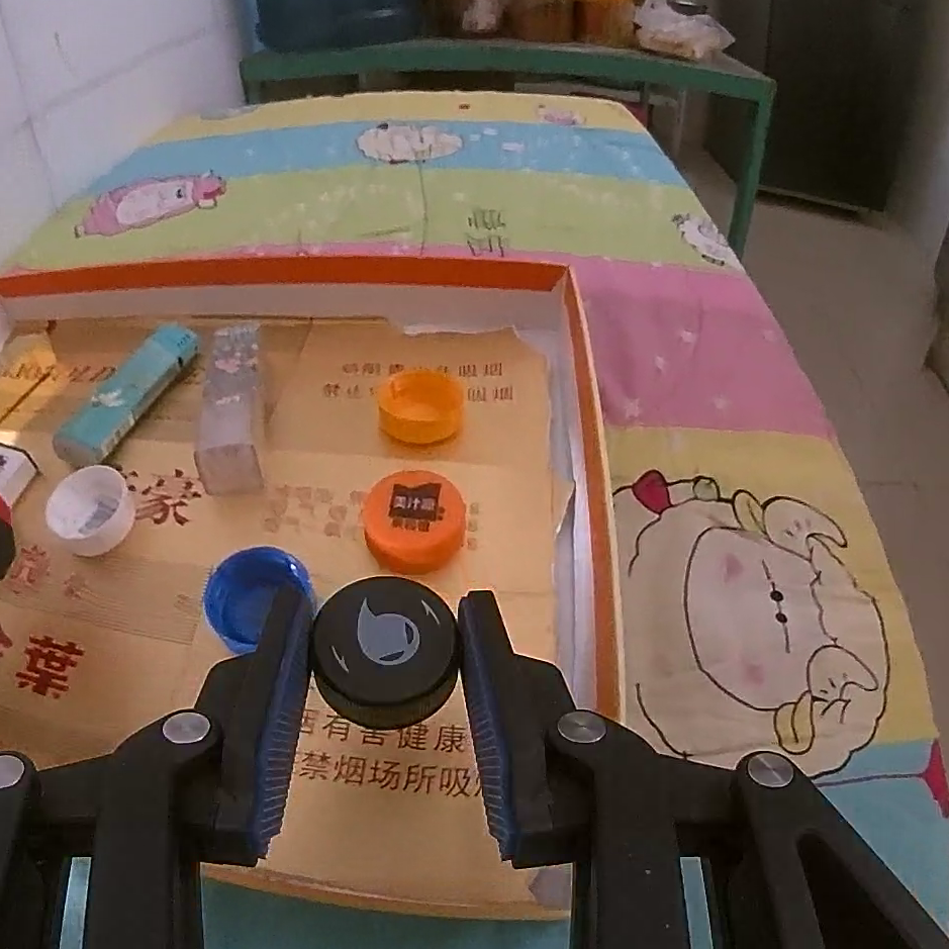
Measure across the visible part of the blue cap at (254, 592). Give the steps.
Real size ≈ 3.0 cm
Edge pixels: (210, 625), (298, 560)
Size in pixels = √((298 − 210)² + (625 − 560)²) = 109 px
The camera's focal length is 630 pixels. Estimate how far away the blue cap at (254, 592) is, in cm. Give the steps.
Distance = focal length × real size ÷ size in pixels = 630 × 3.0 ÷ 109 = 17.3 cm
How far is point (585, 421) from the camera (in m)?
0.191
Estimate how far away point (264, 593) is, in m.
0.171
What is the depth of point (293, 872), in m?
0.123
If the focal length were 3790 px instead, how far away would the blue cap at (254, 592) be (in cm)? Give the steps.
Distance = focal length × real size ÷ size in pixels = 3790 × 3.0 ÷ 109 = 104.3 cm
